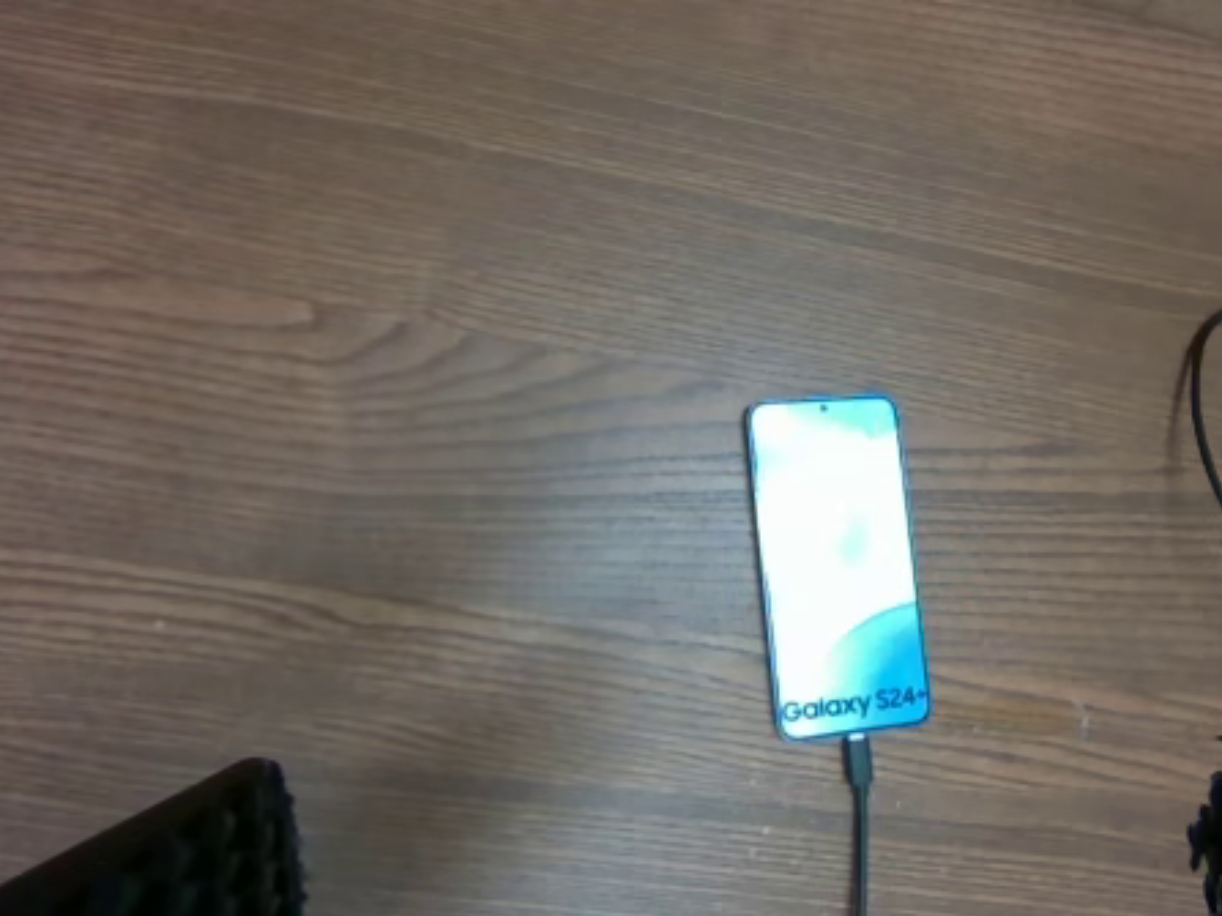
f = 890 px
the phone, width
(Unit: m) 0.074
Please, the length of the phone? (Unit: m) 0.155
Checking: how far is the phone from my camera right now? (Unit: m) 0.422
